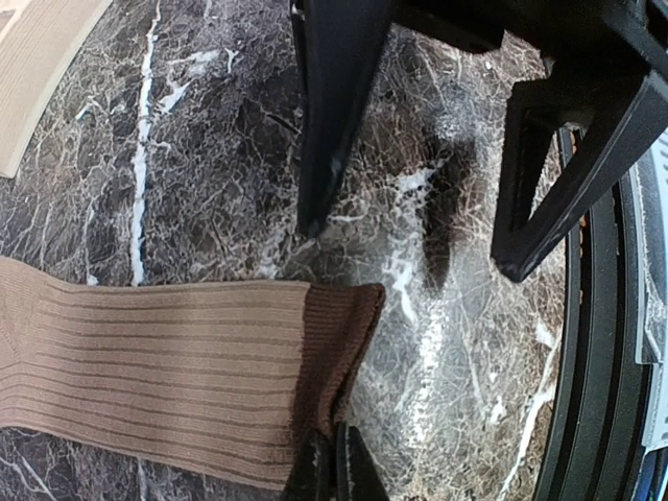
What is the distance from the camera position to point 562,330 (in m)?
0.14

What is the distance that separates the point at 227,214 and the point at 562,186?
124mm

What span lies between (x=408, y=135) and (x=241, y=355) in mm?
119

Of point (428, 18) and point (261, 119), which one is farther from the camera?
point (261, 119)

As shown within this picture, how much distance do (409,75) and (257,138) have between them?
0.08 m

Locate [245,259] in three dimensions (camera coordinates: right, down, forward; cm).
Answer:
(-3.2, 0.3, 14.2)

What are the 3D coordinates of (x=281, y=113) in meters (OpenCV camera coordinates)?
(-0.020, -0.063, 0.155)

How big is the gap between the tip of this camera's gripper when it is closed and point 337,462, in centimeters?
2.1

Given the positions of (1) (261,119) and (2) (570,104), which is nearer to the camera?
(2) (570,104)

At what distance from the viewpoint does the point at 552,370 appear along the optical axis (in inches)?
5.43

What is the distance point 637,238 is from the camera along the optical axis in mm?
151

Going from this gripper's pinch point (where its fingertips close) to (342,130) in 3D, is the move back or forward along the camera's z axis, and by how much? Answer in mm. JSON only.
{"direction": "back", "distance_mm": 20}

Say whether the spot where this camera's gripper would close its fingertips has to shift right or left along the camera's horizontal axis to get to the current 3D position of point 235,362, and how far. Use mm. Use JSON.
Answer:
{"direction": "left", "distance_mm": 37}

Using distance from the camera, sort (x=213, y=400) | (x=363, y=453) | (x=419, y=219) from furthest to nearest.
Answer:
(x=419, y=219), (x=213, y=400), (x=363, y=453)

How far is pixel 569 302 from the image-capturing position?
14.5 centimetres

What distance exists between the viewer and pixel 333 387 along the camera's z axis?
0.11m

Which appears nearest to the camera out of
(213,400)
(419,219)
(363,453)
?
(363,453)

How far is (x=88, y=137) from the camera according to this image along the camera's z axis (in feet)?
0.49

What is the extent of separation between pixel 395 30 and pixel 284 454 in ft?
0.69

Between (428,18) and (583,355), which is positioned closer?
(428,18)

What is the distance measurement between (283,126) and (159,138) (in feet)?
0.20

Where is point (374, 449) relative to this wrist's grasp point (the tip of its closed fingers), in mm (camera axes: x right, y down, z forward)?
(17, 26, 37)

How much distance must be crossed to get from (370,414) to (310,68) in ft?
0.41

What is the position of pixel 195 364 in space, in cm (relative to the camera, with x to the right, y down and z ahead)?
(-5.0, 4.4, 12.8)

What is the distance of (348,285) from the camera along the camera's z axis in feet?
0.46

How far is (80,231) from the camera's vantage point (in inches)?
5.53

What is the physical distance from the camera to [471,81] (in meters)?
0.16
